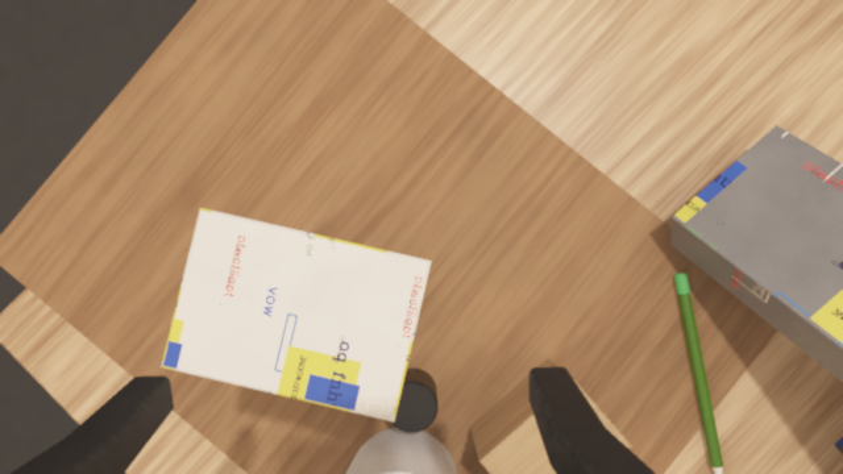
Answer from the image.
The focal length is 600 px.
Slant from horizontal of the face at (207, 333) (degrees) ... 0
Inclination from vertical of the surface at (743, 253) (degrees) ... 58
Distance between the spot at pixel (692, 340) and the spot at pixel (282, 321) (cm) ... 27
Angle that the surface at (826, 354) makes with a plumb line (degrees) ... 0
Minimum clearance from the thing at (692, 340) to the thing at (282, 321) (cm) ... 15
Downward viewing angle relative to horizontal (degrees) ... 88
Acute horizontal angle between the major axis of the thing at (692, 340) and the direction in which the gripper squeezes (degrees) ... 81
